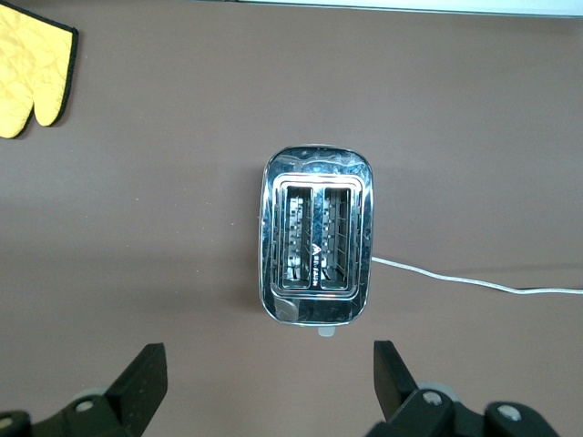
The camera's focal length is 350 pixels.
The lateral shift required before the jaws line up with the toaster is 46 mm right.
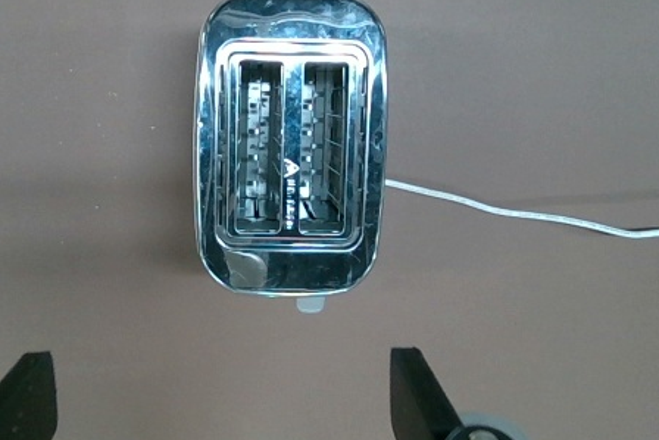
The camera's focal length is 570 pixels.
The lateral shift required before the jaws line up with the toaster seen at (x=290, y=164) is 38 mm right.
